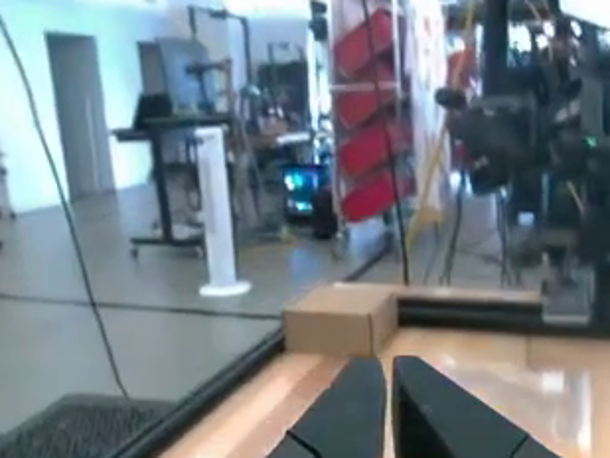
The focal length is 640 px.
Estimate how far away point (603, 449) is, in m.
0.499
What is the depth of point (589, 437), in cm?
51.6
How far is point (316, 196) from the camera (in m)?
4.573
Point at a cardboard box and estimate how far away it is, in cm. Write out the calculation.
Position in the image: (340, 320)
Opposite edges: (283, 317), (395, 323)
Size in the image = √((395 − 283)² + (323 − 317)²) = 112 px
Physical size ≈ 13.1 cm
Depth = focal length × physical size ÷ size in the image = 640 × 13.1 ÷ 112 = 74.9 cm
